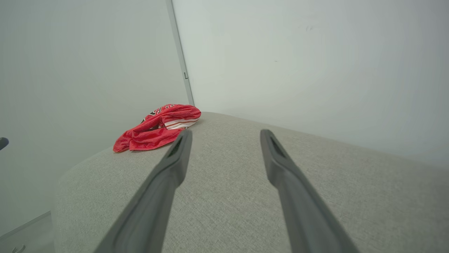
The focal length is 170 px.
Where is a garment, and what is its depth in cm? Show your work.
Pixel: (158, 129)
Edge pixels: (127, 150), (193, 106)
Span in the image = sqrt((193 - 127)**2 + (150 - 106)**2) = 79 px
True span ~ 21.9 cm
Distance = focal length * true span / span in the image = 170 * 21.9 / 79 = 47.1 cm
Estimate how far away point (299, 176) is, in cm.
7.3
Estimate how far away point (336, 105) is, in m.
0.512
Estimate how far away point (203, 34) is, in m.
0.787
